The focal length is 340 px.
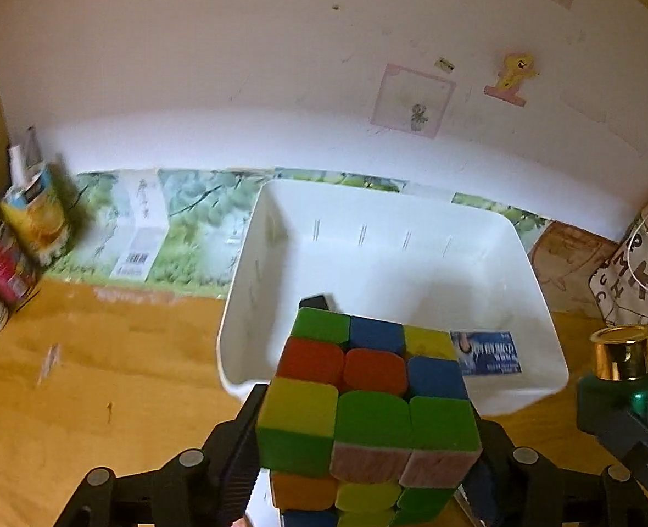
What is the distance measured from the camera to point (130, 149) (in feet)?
1.143

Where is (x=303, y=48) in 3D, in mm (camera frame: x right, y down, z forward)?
(-23, -204, 273)

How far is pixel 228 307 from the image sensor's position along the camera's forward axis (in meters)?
0.258

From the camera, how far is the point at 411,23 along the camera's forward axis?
246 mm

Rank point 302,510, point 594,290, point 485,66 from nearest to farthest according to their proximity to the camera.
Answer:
point 302,510
point 485,66
point 594,290

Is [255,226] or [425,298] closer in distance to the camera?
[255,226]

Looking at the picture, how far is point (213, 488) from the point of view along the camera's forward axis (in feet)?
0.204

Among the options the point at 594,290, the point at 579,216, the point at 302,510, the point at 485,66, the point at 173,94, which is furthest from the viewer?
the point at 594,290

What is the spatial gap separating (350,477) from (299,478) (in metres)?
0.013

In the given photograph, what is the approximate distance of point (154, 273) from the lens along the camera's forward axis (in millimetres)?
384

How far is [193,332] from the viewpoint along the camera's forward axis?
337 mm

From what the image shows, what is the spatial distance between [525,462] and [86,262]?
503 millimetres

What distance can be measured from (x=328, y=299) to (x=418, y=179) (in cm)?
17.2

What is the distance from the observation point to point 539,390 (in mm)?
229

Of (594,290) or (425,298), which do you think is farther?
(594,290)

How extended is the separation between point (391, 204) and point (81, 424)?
42.4 centimetres

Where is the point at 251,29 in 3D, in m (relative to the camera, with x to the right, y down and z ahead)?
(-0.073, -0.222, 0.258)

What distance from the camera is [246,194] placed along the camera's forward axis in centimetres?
40.0

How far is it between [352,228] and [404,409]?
13.97 inches

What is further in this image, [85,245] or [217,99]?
[85,245]

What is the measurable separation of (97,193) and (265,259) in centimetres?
27.2

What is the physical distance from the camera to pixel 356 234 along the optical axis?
0.428 m

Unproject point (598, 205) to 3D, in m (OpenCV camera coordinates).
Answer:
(0.381, -0.097, 0.356)
